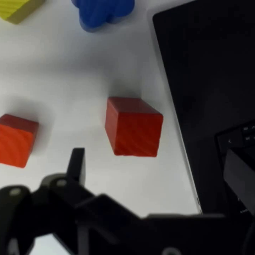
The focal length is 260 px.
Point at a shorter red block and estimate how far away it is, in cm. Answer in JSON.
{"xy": [9, 143], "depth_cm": 18.7}
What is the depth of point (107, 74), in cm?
21.1
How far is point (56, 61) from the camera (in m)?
0.205
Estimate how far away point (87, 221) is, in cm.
9.1
